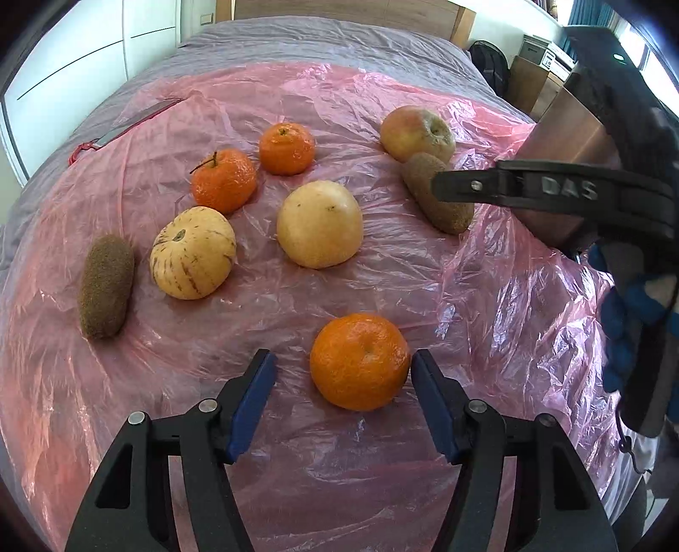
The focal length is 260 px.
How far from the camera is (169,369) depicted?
0.329 feet

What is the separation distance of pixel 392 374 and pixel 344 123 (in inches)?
9.20

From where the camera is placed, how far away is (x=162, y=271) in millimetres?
112

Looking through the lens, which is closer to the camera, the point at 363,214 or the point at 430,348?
the point at 430,348

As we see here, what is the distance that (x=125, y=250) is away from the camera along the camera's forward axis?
12.6cm

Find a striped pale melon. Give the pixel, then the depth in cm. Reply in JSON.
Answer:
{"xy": [193, 252], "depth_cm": 11.5}

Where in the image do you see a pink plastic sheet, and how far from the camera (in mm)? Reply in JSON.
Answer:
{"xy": [488, 297], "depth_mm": 145}

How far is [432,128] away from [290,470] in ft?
0.883

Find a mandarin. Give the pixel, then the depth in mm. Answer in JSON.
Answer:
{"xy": [359, 361], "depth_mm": 100}

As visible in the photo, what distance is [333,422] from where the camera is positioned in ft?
0.357

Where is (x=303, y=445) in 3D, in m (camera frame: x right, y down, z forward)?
(-0.016, 0.070, 0.099)

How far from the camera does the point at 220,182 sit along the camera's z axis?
147 millimetres

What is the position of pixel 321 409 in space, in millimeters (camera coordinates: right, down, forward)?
(-9, 57, 112)

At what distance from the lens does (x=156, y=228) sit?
0.146 m

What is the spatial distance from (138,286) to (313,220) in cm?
11.9

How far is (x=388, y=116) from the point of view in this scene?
206mm

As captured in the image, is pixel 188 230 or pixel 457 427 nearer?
pixel 457 427

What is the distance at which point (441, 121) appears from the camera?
202 millimetres

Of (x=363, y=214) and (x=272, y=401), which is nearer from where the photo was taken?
(x=272, y=401)

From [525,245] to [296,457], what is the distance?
230 millimetres

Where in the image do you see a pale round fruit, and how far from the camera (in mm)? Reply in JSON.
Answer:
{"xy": [319, 224], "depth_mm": 133}
